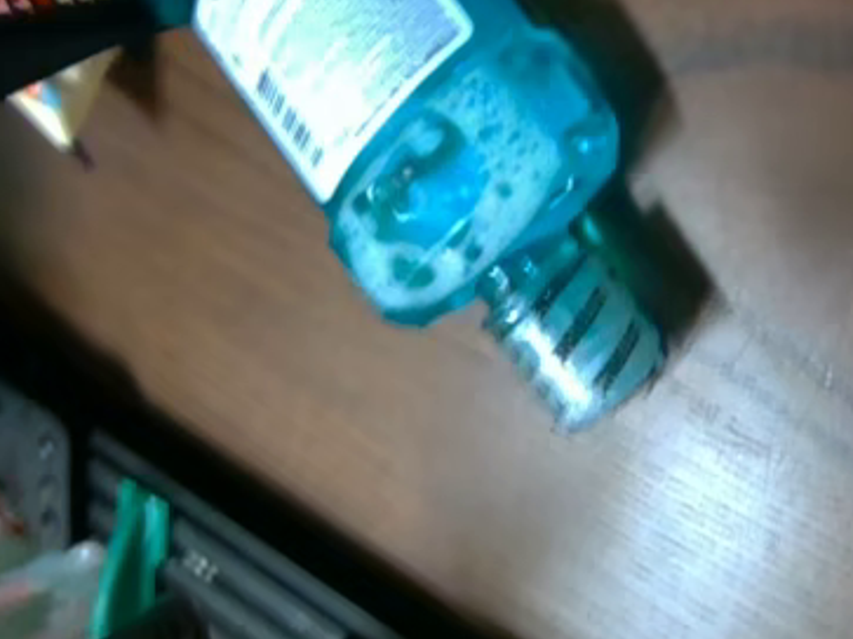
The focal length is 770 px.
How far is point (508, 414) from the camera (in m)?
0.218
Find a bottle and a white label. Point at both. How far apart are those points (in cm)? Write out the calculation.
Bottle: at (433, 111), depth ~ 15.7 cm
White label: at (327, 22), depth ~ 16.2 cm
Difference in the image plane ~ 3.2 cm
Depth difference = 16.2 - 15.7 = 0.5 cm
Total distance = sqrt(difference in the image plane**2 + depth difference**2) = sqrt(3.2**2 + 0.5**2) = 3.2 cm
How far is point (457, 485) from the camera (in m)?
0.234
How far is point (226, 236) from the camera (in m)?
0.246
